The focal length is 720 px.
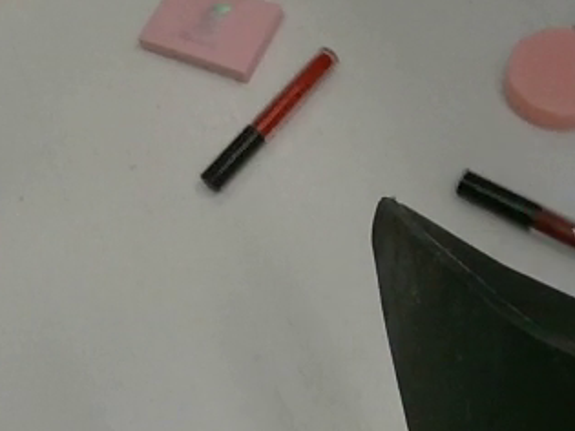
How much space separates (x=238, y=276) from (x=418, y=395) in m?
0.242

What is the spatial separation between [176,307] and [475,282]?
0.891 ft

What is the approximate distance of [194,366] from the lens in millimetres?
347

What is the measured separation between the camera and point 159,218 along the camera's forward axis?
0.380 m

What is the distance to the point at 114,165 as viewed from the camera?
395mm

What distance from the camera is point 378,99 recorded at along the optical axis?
39.9 cm

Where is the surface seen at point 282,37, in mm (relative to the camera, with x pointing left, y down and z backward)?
(4, -106, -421)

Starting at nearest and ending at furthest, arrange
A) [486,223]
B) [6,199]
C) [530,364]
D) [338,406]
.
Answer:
1. [530,364]
2. [338,406]
3. [486,223]
4. [6,199]

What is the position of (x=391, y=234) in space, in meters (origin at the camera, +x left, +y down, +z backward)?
(-0.019, 0.003, -0.140)

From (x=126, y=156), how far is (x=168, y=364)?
4.70 inches

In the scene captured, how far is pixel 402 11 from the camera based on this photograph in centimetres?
42.2

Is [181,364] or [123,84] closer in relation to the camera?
[181,364]

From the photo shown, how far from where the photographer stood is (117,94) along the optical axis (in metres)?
0.415

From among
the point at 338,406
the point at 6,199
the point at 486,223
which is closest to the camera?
the point at 338,406

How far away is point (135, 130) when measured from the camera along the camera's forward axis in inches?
15.85

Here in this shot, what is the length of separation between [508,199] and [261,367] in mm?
143

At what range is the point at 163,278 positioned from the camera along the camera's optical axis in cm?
36.6

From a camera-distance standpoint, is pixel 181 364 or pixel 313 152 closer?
pixel 181 364

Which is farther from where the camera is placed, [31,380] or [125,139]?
[125,139]

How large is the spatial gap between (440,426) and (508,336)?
1.22 inches

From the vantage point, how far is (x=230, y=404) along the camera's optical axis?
1.112 ft

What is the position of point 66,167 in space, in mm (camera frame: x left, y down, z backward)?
(126, -27, -397)

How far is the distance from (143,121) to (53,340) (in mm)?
131
